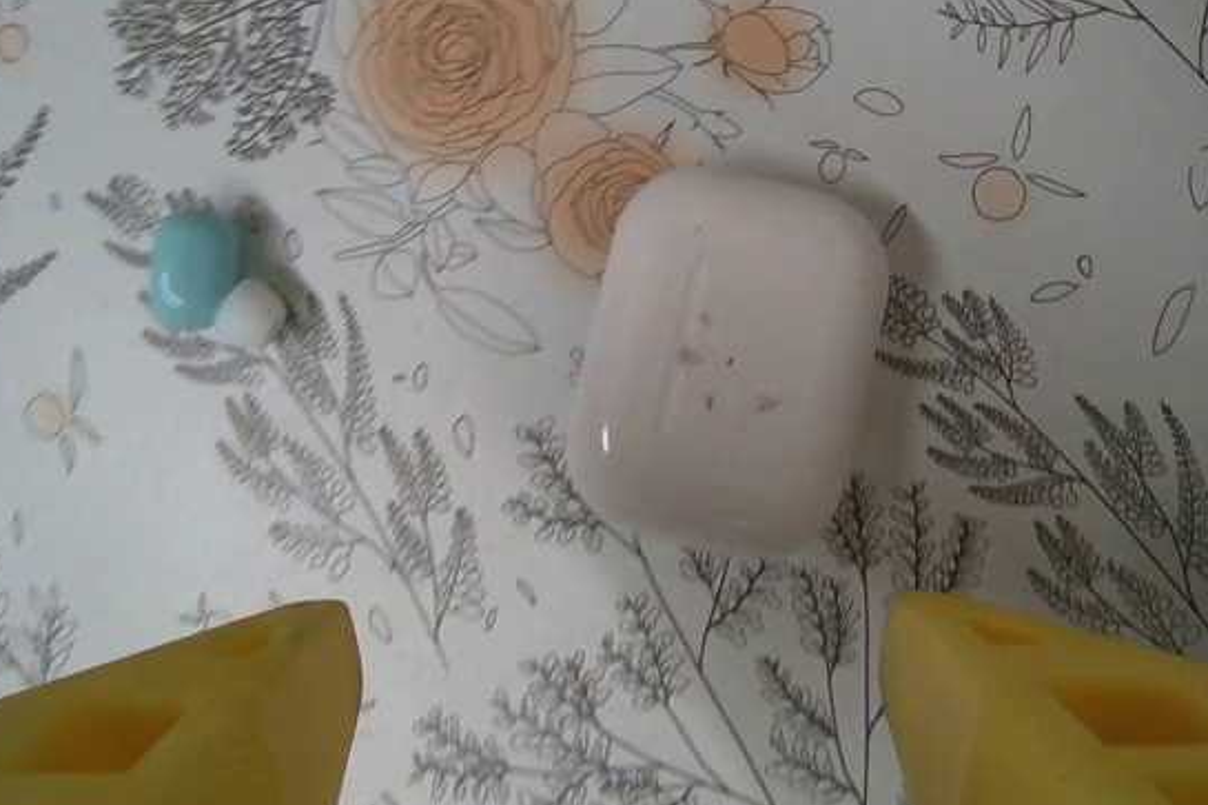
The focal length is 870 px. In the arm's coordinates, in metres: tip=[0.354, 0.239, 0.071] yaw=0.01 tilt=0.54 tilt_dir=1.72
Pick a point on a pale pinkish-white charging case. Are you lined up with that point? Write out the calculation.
Pale pinkish-white charging case: at (721, 395)
Going straight down, the gripper lands at: (645, 543)
Gap right in the image ≈ 0.012 m
Gap up in the image ≈ 0.025 m
Image right, in the arm's axes = (cos(yaw), sin(yaw)) = (cos(0.01), sin(0.01)) = (1.000, 0.010)
Image up, in the arm's axes = (-sin(yaw), cos(yaw)) = (-0.010, 1.000)
Move = gap right × image right + gap up × image up = 0.012 × (1.000, 0.010) + 0.025 × (-0.010, 1.000) = (0.012, 0.025) m
New position = tip + move = (0.354, 0.239) + (0.012, 0.025) = (0.366, 0.264) m
Distance to move = √(0.012² + 0.025²) = 0.028 m
Lined up (within 0.02 m)? 0.028 ≥ 0.02, so no
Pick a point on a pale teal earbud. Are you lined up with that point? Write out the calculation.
Pale teal earbud: at (202, 291)
Going straight down, the gripper lands at: (645, 543)
Gap right in the image ≈ -0.075 m
Gap up in the image ≈ 0.045 m
Image right, in the arm's axes = (cos(yaw), sin(yaw)) = (cos(0.01), sin(0.01)) = (1.000, 0.010)
Image up, in the arm's axes = (-sin(yaw), cos(yaw)) = (-0.010, 1.000)
Move = gap right × image right + gap up × image up = -0.075 × (1.000, 0.010) + 0.045 × (-0.010, 1.000) = (-0.075, 0.044) m
New position = tip + move = (0.354, 0.239) + (-0.075, 0.044) = (0.279, 0.283) m
Distance to move = √((-0.075)² + 0.044²) = 0.087 m
Lined up (within 0.02 m)? 0.087 ≥ 0.02, so no
